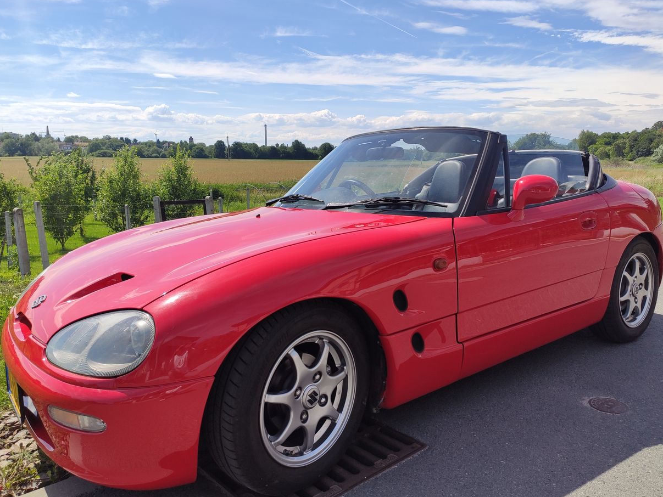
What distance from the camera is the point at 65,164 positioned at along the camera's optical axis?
82.7 feet

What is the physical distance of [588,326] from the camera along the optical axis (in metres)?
4.00

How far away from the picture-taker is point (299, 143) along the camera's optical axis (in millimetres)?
19968

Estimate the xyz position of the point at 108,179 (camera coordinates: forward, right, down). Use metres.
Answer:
(26.53, -11.18, -3.46)

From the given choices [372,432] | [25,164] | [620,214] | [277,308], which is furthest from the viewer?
[25,164]

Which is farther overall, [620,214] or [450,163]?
[620,214]

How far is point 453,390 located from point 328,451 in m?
1.18

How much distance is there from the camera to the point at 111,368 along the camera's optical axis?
5.88ft

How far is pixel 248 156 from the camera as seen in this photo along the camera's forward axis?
62.3m

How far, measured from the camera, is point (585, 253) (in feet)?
11.0

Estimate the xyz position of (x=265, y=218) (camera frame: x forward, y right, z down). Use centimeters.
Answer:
(301, -38, -17)

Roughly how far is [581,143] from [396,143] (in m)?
1.87

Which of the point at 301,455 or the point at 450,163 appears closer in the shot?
the point at 301,455

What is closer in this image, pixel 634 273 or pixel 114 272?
pixel 114 272

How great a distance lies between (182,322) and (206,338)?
10 cm

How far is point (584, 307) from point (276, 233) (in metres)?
2.16

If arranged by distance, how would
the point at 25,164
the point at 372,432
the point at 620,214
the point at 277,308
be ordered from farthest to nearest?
the point at 25,164 → the point at 620,214 → the point at 372,432 → the point at 277,308

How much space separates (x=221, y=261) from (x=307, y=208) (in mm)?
1152

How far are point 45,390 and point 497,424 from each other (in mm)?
2147

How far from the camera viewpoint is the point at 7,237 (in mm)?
12092

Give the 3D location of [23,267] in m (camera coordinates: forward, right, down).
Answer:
(8.19, -4.77, 0.29)

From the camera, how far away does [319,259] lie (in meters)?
2.18

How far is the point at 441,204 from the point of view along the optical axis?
9.36ft
